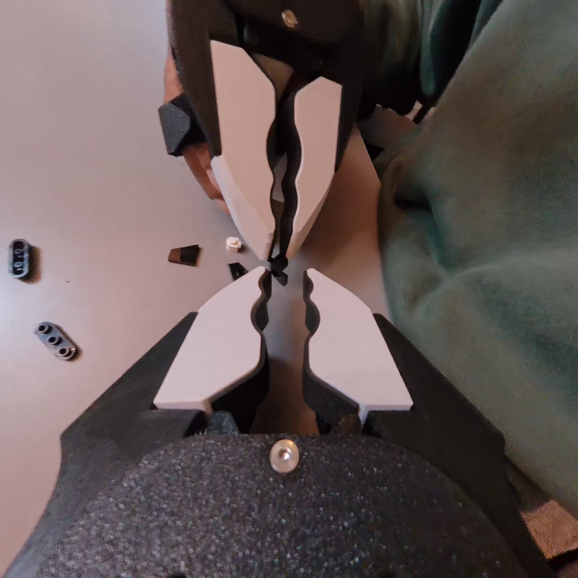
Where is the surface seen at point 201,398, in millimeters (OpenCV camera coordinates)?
(-23, 28, 63)

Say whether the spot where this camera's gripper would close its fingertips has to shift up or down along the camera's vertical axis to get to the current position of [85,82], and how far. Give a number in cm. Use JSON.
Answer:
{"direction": "up", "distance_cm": 15.7}

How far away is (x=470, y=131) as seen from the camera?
0.149m

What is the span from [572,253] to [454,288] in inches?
1.99

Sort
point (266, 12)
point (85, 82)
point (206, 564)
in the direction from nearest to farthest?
point (206, 564) → point (266, 12) → point (85, 82)

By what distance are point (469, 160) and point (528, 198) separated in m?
0.041

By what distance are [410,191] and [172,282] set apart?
18.4 cm

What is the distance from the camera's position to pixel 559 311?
11.2 cm

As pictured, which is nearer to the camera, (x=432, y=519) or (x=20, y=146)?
(x=432, y=519)

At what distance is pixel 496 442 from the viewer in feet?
0.405

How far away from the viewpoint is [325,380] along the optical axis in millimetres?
68

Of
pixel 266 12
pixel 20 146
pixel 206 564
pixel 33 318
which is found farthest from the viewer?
pixel 20 146

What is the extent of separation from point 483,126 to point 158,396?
0.690ft

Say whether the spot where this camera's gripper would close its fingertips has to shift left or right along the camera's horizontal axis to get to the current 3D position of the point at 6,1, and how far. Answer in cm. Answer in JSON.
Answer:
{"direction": "left", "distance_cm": 23.8}

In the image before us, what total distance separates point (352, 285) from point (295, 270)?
46 millimetres

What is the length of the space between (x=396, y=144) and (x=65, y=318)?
12.45 inches

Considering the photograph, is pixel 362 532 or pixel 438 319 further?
pixel 438 319

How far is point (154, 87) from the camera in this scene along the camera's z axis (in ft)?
0.699

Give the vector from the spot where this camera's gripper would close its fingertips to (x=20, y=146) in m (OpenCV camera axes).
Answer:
(-0.175, -0.084, 0.015)

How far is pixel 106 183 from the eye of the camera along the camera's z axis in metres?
0.165

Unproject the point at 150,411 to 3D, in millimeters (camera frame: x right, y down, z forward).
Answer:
(-34, 30, 60)

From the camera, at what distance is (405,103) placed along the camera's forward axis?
0.973 feet

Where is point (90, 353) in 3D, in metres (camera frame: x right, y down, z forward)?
(-0.103, 0.033, 0.125)

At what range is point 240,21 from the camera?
10.1 cm

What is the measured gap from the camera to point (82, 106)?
0.604 feet

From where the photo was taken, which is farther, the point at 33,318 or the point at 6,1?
the point at 6,1

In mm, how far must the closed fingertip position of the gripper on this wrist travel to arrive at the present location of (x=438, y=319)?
98
